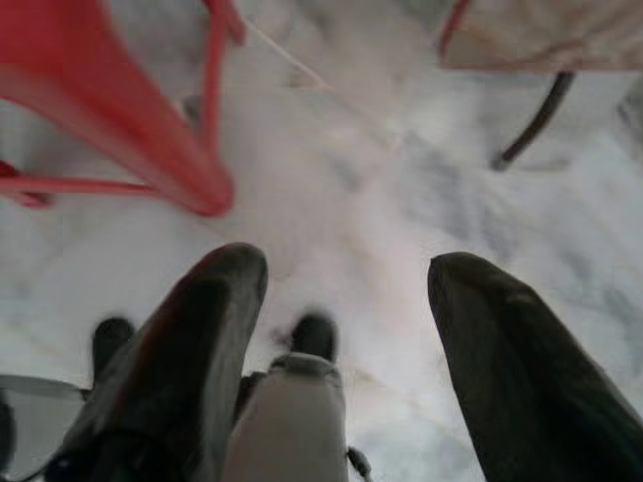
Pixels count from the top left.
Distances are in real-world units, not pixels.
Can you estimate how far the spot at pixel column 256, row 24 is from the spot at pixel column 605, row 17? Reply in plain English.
Best guess: 0.49 m.

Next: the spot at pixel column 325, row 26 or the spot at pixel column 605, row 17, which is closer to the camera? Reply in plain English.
That's the spot at pixel column 605, row 17.

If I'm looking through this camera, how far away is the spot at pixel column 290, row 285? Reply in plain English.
0.64 m, roughly.

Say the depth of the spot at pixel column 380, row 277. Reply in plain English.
The depth is 0.65 m.

